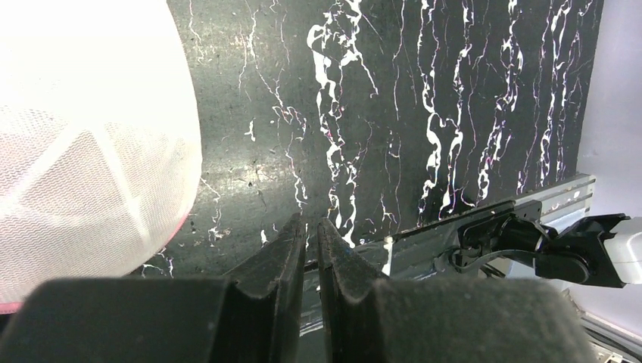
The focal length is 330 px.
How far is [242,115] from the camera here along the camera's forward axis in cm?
25.9

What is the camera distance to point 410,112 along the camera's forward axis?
349 millimetres

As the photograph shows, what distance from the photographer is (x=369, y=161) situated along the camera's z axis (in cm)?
33.5

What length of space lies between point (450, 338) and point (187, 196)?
180 mm

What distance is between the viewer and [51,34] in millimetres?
119

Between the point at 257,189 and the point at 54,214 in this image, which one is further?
the point at 257,189

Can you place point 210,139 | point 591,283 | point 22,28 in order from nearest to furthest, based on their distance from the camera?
point 22,28 → point 210,139 → point 591,283

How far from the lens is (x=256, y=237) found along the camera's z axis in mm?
287

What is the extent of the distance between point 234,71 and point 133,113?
4.78 inches

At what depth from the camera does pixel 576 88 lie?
523 mm

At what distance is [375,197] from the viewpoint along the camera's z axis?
1.144ft

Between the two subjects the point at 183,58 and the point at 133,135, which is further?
the point at 183,58

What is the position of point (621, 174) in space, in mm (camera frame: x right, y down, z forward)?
(549, -19, 578)

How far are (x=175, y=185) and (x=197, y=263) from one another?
0.113m

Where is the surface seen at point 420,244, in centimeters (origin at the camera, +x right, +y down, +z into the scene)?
(13.1, 7.4, 40.5)

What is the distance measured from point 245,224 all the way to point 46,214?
164 mm

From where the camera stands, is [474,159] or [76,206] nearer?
[76,206]

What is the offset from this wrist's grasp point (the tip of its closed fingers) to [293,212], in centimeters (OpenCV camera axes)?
(-1.8, 0.8, 15.2)

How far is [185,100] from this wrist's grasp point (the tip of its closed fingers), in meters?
0.097

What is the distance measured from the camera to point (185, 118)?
179 mm

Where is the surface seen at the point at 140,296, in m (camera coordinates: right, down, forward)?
(-0.018, 0.011, 0.033)

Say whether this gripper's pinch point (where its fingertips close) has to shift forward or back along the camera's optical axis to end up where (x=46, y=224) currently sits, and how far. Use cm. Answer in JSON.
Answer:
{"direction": "back", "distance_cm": 2.6}

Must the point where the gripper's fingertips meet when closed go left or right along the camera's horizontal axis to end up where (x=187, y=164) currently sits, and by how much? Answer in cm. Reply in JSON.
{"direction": "left", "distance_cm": 7.0}

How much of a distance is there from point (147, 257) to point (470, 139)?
1.262 ft

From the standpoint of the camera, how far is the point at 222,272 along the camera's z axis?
278 millimetres

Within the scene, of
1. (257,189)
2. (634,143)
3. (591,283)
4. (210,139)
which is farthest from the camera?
(634,143)

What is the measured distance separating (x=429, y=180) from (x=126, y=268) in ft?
1.068
